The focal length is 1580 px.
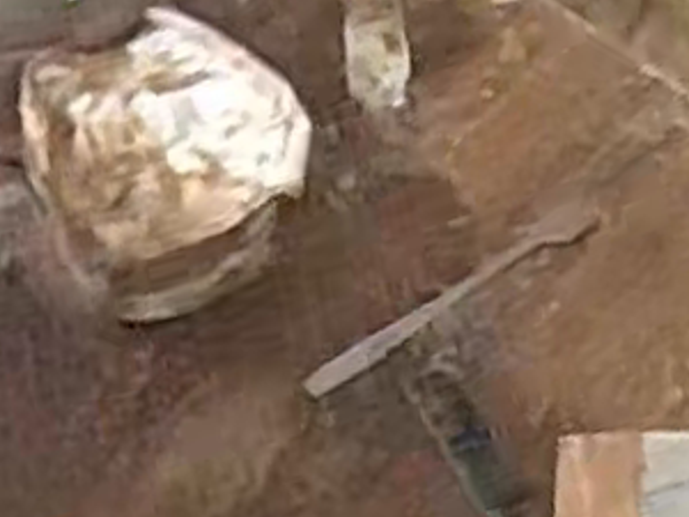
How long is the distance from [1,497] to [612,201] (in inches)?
8.75

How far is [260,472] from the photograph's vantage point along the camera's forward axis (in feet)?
1.54

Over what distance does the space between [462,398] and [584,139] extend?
0.11 m

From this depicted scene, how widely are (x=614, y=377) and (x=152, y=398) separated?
14.5 centimetres

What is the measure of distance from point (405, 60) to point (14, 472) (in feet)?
0.65

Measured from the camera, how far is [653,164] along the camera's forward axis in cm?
54.0

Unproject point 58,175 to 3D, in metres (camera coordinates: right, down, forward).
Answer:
(-0.083, -0.024, 0.457)

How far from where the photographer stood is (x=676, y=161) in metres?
0.54

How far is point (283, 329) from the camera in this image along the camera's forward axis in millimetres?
492

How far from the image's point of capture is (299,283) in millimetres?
501

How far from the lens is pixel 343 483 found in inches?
18.56

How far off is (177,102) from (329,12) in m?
0.09

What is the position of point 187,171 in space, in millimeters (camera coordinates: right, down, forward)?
(-46, -25, 466)

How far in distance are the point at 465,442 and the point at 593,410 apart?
4.3 centimetres

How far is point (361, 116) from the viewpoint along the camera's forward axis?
21.21 inches

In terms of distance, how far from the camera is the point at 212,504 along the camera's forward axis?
18.16 inches

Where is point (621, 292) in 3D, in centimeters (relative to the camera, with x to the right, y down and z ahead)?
(9.0, 1.1, 51.7)

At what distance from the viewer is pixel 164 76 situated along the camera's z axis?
48.1 cm
